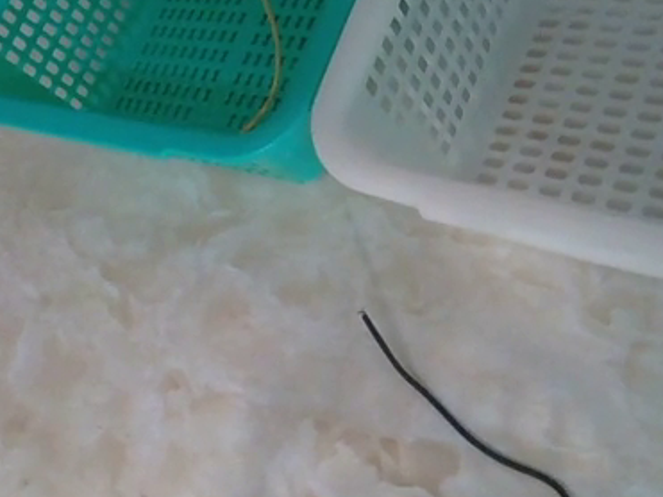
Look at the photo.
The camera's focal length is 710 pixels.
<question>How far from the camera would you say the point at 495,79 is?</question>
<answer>Approx. 391 mm.</answer>
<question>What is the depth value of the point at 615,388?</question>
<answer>Approx. 324 mm.</answer>
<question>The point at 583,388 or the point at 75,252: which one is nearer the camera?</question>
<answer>The point at 583,388.</answer>
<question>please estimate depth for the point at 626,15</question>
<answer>Approx. 385 mm.</answer>
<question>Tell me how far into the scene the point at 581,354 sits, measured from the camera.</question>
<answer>Approx. 334 mm.</answer>
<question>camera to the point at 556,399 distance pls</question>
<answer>Approx. 330 mm.</answer>
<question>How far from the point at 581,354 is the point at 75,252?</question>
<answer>Approx. 317 mm.</answer>
